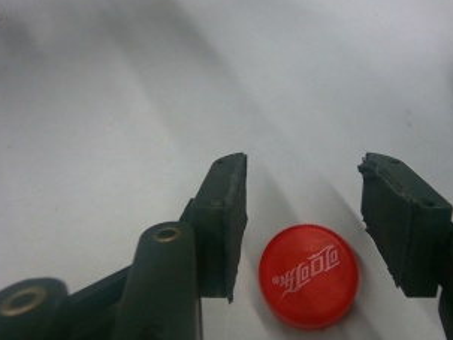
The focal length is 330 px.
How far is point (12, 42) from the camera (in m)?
0.174
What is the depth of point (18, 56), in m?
0.168
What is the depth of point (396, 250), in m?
0.075
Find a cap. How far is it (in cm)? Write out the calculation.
Location: (308, 276)
Edges: (259, 277), (358, 277)
Apparent span = 358 - 259 = 99 px
Real span: about 2.9 cm
Depth = focal length * real span / apparent span = 330 * 2.9 / 99 = 9.7 cm
